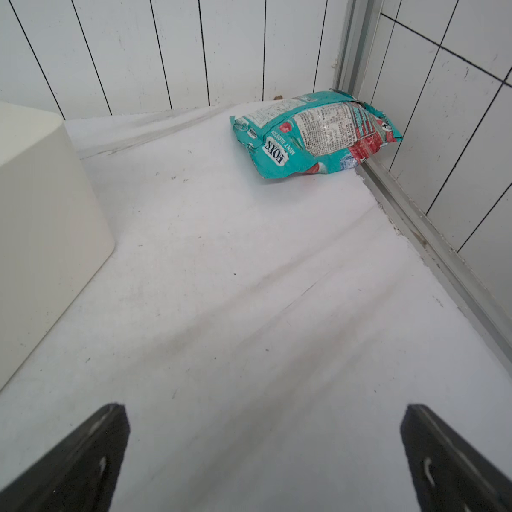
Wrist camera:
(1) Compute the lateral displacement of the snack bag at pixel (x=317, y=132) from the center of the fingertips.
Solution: From here, 4.9 centimetres to the right.
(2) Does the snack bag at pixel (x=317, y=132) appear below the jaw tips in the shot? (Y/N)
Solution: N.
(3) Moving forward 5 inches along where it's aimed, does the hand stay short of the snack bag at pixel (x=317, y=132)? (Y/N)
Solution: Y
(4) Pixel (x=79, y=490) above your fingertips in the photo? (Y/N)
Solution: N.
